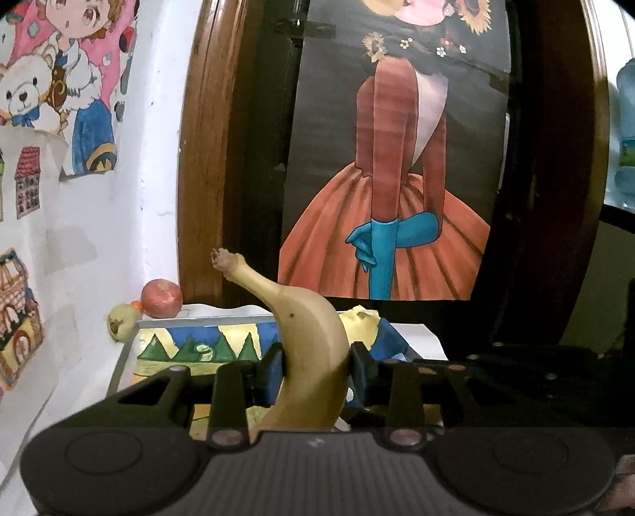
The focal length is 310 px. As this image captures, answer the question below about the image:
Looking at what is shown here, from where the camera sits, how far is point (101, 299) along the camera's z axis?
328 mm

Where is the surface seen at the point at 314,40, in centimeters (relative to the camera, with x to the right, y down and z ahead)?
(-0.7, -50.6, 57.3)

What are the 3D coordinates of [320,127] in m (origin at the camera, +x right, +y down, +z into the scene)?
(0.007, -0.297, 0.645)

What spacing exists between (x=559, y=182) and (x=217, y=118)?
2.822 feet

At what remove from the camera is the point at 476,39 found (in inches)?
23.86

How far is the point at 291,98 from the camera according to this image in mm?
614

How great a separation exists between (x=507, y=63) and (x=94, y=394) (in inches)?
46.38

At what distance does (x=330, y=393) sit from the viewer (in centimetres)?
13.0

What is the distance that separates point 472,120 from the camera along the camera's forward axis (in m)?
0.685

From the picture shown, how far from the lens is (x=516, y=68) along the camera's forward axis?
0.644 m

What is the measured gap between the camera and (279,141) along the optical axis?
64.1 cm

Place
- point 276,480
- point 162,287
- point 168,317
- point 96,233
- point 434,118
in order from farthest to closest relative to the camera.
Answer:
1. point 434,118
2. point 162,287
3. point 168,317
4. point 96,233
5. point 276,480

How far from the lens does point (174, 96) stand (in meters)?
0.398

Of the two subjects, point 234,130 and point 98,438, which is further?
point 234,130

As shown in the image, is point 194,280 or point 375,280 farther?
point 375,280

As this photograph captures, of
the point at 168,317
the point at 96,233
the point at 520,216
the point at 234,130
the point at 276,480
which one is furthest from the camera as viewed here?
the point at 520,216

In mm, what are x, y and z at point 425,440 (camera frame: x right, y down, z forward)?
(23, 38, 53)

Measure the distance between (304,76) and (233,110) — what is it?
0.839 feet

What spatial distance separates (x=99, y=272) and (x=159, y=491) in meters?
0.387

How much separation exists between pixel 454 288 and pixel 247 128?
2.340 feet

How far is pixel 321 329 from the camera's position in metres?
0.127

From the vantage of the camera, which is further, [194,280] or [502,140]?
[502,140]

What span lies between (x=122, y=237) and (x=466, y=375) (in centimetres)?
45.6
